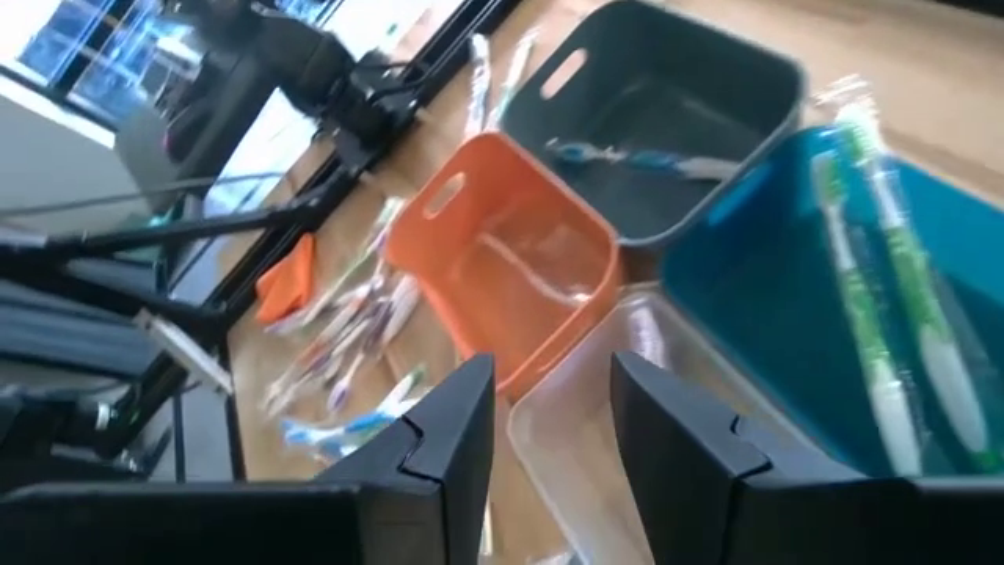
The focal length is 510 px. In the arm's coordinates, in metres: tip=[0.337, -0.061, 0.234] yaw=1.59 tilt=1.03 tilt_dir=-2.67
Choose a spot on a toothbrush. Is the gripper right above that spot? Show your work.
Toothbrush: at (887, 391)
Going straight down, the gripper lands at: (790, 491)
Error right in the image ≈ 0.058 m
Error up in the image ≈ 0.040 m
Image right, in the arm's axes = (cos(yaw), sin(yaw)) = (cos(1.59), sin(1.59)) = (-0.019, 1.000)
Image up, in the arm's axes = (-sin(yaw), cos(yaw)) = (-1.000, -0.019)
Move = error right · image right + error up · image up = 0.058 · (-0.019, 1.000) + 0.040 · (-1.000, -0.019) = (-0.041, 0.057) m
New position = tip + move = (0.337, -0.061) + (-0.041, 0.057) = (0.296, -0.004) m
Distance to move = √((-0.041)² + 0.057²) = 0.070 m
Lined up (within 0.02 m)? 0.070 ≥ 0.02, so no
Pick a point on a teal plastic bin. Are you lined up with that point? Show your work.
Teal plastic bin: at (747, 272)
Going straight down, the gripper lands at: (790, 491)
Error right in the image ≈ 0.008 m (as if seen from straight overhead; perspective puts the point's pixel left of the landing spot)
Error up in the image ≈ 0.135 m
Image right, in the arm's axes = (cos(yaw), sin(yaw)) = (cos(1.59), sin(1.59)) = (-0.019, 1.000)
Image up, in the arm's axes = (-sin(yaw), cos(yaw)) = (-1.000, -0.019)
Move = error right · image right + error up · image up = 0.008 · (-0.019, 1.000) + 0.135 · (-1.000, -0.019) = (-0.135, 0.005) m
New position = tip + move = (0.337, -0.061) + (-0.135, 0.005) = (0.202, -0.056) m
Distance to move = √((-0.135)² + 0.005²) = 0.135 m
Lined up (within 0.02 m)? 0.135 ≥ 0.02, so no
